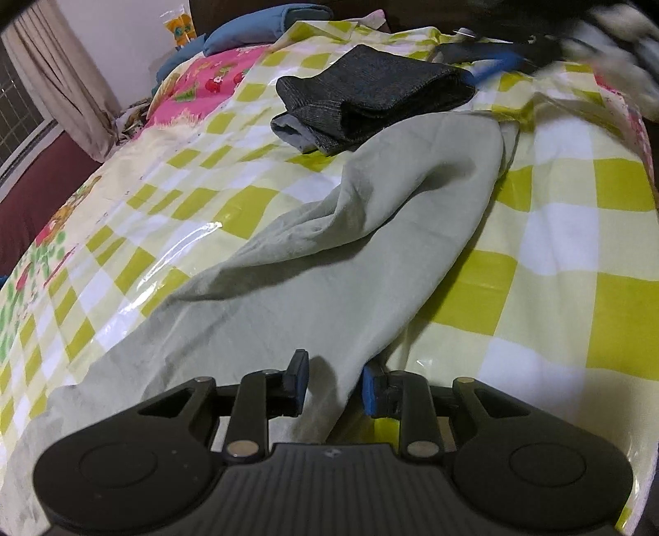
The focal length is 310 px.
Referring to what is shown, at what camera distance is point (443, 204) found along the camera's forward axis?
178 millimetres

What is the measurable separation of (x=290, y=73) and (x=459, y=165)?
20.51 inches

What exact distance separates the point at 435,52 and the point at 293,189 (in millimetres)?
454

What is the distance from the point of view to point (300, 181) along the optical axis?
278mm

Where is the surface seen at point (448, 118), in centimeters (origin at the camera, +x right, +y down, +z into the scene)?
(8.7, -12.7, 19.6)

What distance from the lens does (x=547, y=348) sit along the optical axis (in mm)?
114

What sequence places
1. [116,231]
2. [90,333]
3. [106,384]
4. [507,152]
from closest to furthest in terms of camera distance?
[106,384] < [507,152] < [90,333] < [116,231]

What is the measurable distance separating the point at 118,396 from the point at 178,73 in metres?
1.116

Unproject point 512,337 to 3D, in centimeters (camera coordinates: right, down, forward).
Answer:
(8.4, 2.4, 12.7)

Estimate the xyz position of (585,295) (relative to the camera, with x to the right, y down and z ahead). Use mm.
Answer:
(125, 4, 114)

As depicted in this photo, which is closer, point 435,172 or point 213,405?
point 213,405

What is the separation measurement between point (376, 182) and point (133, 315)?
0.777 feet

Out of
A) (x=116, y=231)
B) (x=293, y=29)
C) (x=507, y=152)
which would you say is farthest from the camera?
(x=293, y=29)

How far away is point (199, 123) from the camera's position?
552 millimetres

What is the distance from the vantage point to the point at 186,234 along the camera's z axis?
0.956 feet

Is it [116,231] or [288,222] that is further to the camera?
[116,231]

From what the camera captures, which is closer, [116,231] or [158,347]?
[158,347]

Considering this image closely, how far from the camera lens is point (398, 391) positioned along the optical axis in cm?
9.7

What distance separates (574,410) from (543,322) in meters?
0.047

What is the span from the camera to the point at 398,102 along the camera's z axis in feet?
0.910

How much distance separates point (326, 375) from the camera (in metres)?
0.144

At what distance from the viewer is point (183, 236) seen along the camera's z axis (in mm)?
292

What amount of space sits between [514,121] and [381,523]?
1.061 ft
